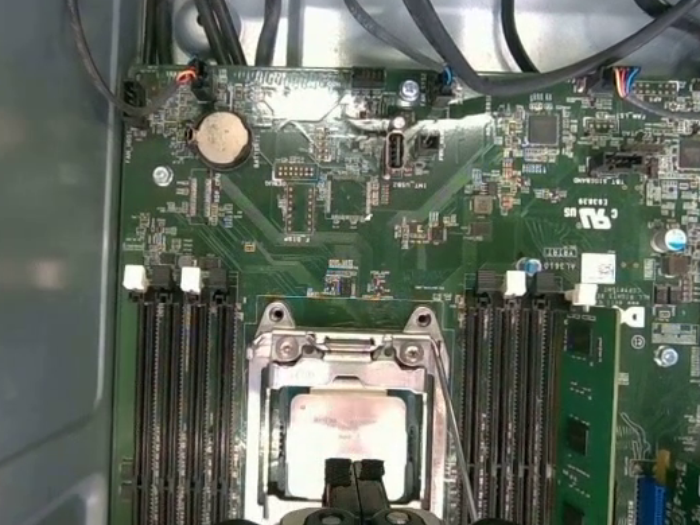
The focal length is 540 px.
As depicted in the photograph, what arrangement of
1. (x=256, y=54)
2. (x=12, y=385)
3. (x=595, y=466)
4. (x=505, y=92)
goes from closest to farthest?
(x=12, y=385), (x=595, y=466), (x=505, y=92), (x=256, y=54)

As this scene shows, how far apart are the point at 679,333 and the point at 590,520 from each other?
0.080m

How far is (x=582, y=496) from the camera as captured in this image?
0.182 m

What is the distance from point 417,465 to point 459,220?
0.093 m

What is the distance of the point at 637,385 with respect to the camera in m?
0.206

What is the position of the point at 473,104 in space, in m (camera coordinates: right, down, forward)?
(0.047, -0.061, 0.209)

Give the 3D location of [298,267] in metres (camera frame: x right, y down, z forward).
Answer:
(-0.020, 0.002, 0.204)

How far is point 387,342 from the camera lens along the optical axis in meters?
0.199

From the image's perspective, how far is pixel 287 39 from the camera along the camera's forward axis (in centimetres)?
22.3

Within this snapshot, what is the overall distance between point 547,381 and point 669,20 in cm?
13.6

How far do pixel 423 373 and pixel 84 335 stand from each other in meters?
0.123

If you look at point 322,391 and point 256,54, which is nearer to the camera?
point 322,391

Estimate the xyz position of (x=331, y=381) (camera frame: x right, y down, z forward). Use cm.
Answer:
(-0.7, 4.4, 19.6)

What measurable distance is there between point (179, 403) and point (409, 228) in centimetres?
11.0

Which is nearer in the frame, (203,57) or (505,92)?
(505,92)

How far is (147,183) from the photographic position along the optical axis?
204mm

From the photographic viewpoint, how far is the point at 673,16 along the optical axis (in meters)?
0.195

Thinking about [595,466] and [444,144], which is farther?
[444,144]

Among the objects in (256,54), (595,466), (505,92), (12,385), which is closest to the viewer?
(12,385)

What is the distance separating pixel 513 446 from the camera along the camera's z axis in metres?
0.202

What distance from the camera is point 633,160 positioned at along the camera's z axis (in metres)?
0.199

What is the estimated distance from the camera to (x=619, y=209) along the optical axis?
0.209 meters

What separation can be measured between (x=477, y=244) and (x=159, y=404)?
0.445ft
